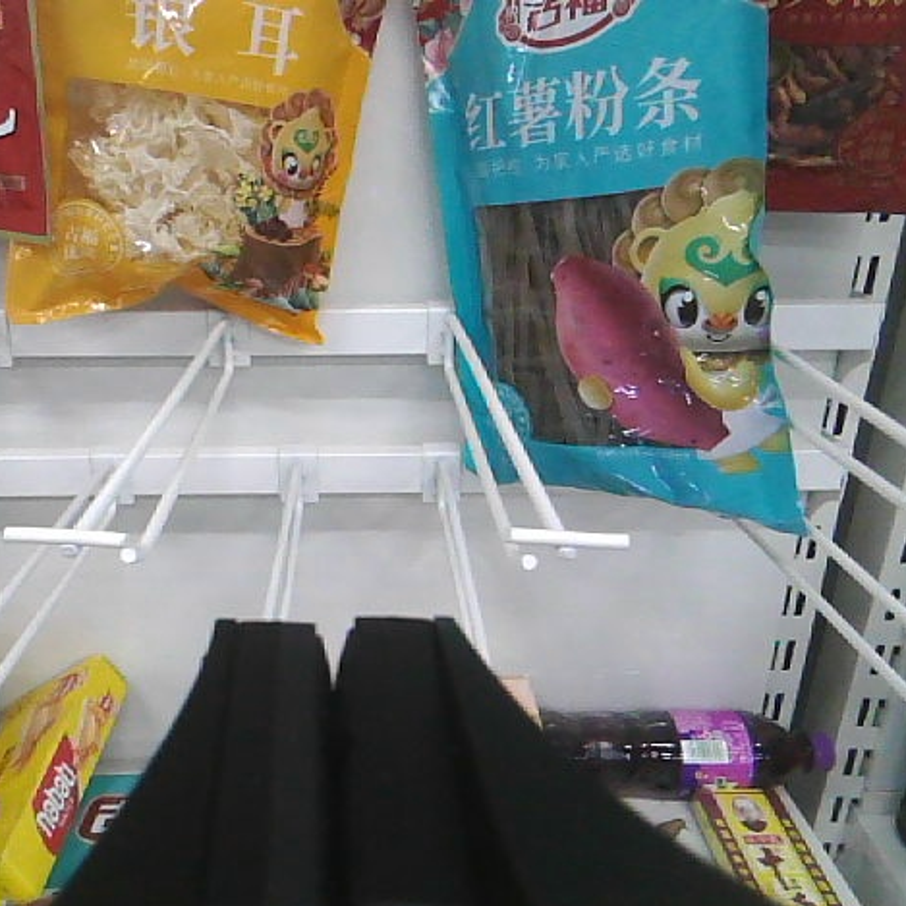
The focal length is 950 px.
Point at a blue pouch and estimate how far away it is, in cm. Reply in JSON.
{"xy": [597, 126], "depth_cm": 46.9}
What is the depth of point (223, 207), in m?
0.517
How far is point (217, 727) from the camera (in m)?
0.090
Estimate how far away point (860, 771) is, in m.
0.764
